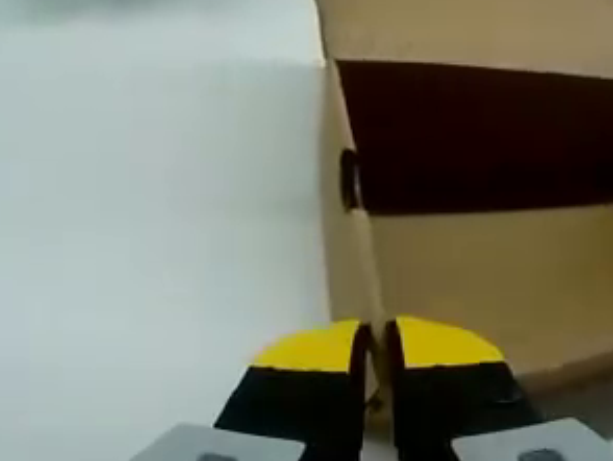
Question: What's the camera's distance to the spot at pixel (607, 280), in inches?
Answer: It's roughly 8.4 inches from the lens.

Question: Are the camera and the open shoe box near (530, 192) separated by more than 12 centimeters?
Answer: Yes

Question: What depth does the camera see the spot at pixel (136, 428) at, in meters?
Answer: 0.180 meters or so.

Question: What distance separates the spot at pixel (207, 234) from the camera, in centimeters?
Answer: 24.6 centimeters.

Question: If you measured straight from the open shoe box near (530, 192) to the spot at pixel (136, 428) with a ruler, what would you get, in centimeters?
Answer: I get 25.6 centimeters.

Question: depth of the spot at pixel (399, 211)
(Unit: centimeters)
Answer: Around 24.1 centimeters.

